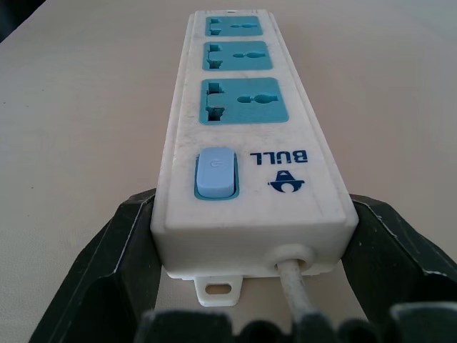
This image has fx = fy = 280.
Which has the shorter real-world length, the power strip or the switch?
switch
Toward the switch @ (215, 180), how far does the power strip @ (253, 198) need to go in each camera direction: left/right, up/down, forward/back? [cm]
left 1.0, up 0.5 and forward 0.1
